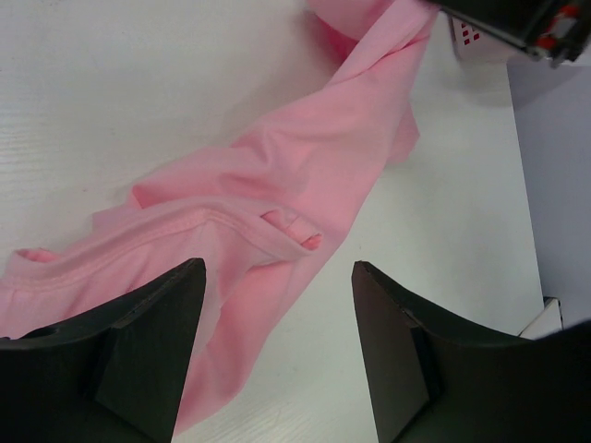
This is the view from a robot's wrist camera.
fingertip plane to the pink cloth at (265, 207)	7 centimetres
hand lateral shift for the pink cloth	1 centimetre left
